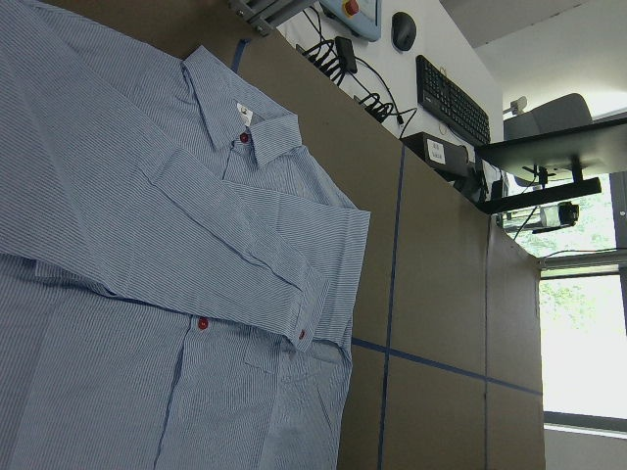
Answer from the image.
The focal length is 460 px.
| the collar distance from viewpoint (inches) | 22.8 |
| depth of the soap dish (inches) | soap dish not found |
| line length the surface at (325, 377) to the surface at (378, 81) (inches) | 28.3 |
